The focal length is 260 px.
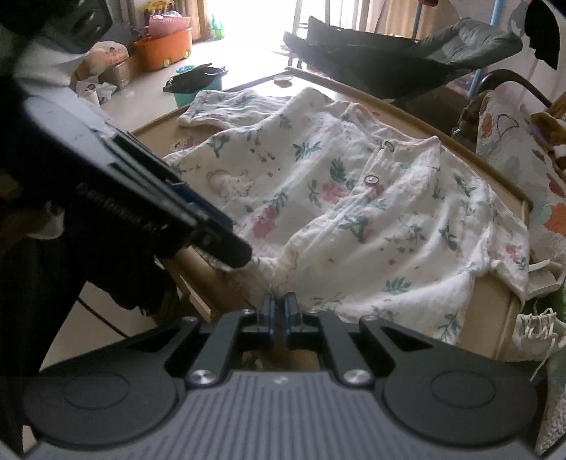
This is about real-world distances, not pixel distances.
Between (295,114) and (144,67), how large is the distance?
7.442 ft

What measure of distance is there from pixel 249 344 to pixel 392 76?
2.764 feet

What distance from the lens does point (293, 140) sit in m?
0.278

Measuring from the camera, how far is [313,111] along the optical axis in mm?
317

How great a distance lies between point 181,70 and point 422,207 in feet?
6.012

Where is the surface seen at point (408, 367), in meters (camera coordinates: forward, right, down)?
(0.055, 0.032, 0.033)

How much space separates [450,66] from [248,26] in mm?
2918

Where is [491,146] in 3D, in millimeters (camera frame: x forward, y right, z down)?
(709, 798, -345)

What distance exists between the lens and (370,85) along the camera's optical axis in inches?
27.32

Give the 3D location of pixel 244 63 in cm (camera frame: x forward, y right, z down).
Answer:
(173.1, -27.6, -137.0)

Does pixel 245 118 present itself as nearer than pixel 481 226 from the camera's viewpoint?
No

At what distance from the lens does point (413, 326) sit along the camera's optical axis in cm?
15.7

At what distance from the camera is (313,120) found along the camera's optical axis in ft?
0.993

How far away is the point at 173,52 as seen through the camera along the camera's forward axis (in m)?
1.734

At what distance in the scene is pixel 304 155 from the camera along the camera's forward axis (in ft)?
0.859

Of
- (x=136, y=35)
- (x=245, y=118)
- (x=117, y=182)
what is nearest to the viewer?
(x=117, y=182)

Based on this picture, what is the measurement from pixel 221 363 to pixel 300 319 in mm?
51

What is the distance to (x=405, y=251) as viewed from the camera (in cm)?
20.1

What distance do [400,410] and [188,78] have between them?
1.187 meters

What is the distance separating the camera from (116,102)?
4.597 feet

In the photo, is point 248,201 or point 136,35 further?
point 136,35

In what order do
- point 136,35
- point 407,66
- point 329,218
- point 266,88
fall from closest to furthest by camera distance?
point 329,218, point 266,88, point 407,66, point 136,35
